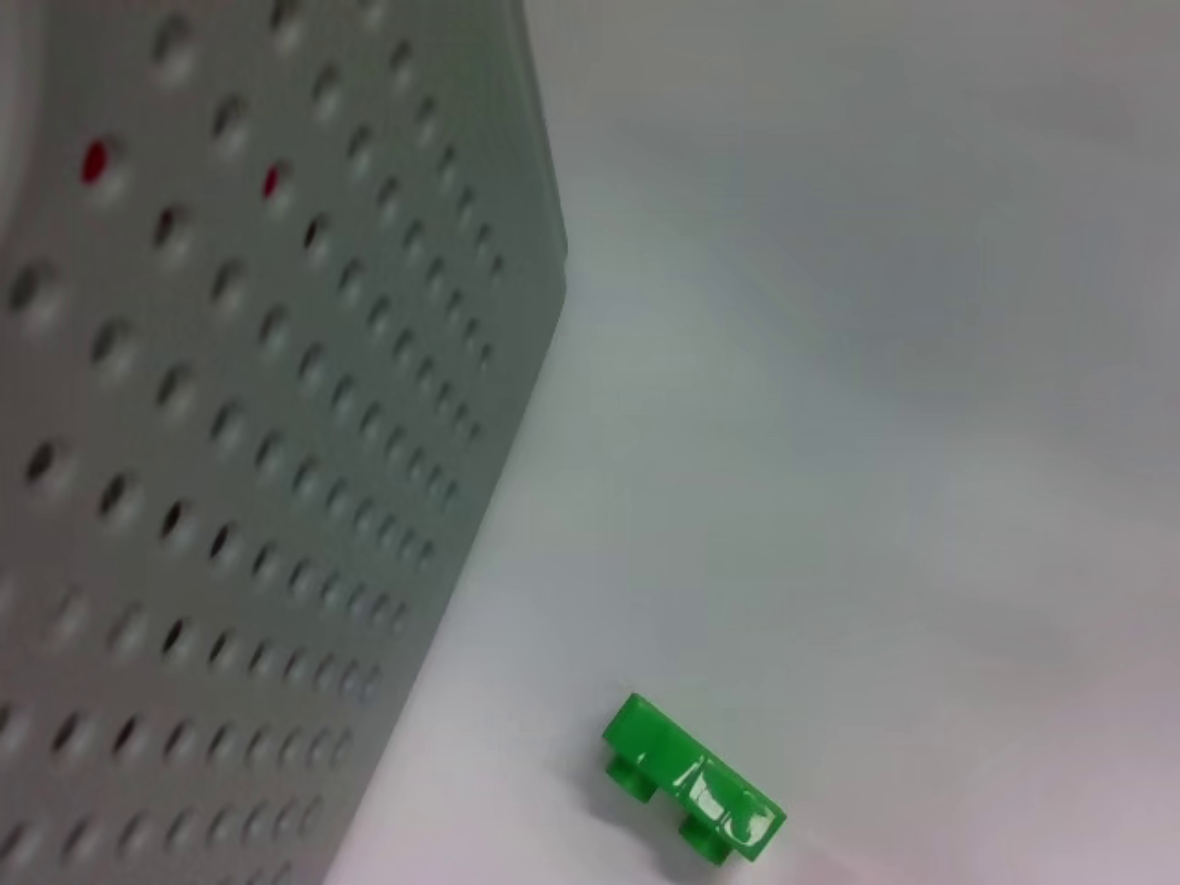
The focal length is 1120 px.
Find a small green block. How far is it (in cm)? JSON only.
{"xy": [657, 756], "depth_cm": 18.7}
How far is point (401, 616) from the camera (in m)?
0.18
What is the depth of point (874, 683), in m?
0.20
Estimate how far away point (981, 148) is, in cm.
22.4
